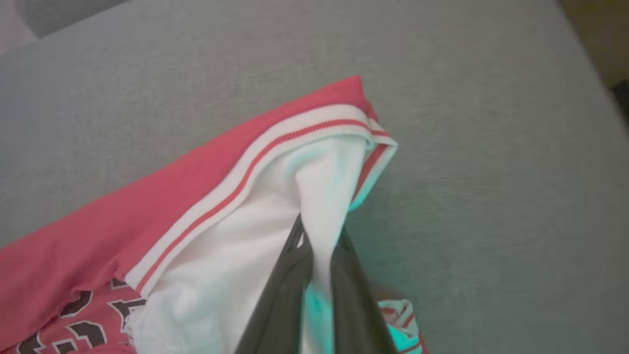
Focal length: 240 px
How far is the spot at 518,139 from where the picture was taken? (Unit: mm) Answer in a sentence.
The spot at 518,139 has a depth from the camera of 161 millimetres.
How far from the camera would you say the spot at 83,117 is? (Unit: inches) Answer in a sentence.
In this image, the depth of the spot at 83,117 is roughly 8.1 inches.
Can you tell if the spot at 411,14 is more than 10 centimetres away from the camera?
Yes
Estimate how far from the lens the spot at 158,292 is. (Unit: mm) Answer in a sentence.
In this image, the depth of the spot at 158,292 is roughly 115 millimetres.
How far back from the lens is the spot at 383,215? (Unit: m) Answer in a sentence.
From the viewpoint of this photo, the spot at 383,215 is 0.161 metres away.
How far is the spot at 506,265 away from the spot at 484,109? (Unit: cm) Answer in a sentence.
A straight line from the spot at 506,265 to the spot at 484,109 would be 10.6 centimetres long.
